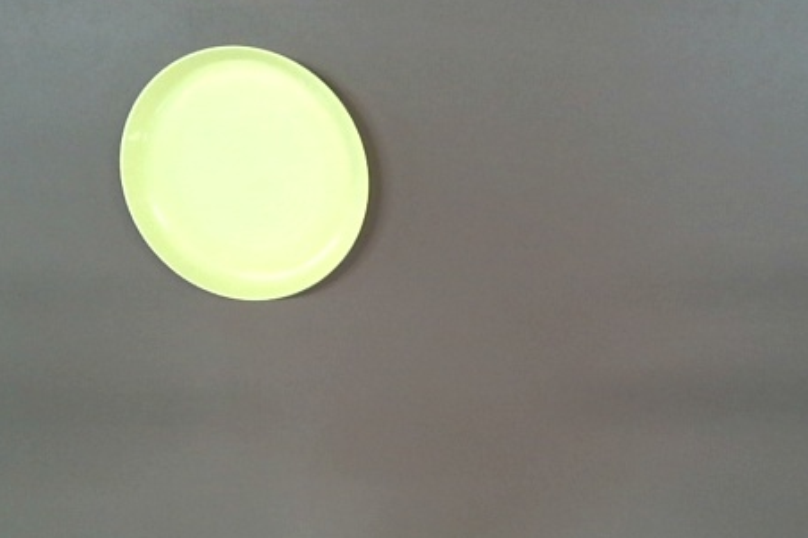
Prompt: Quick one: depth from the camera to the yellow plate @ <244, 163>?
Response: Depth: 52.5 centimetres.

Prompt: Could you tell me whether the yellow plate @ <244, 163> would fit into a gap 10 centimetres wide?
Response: no

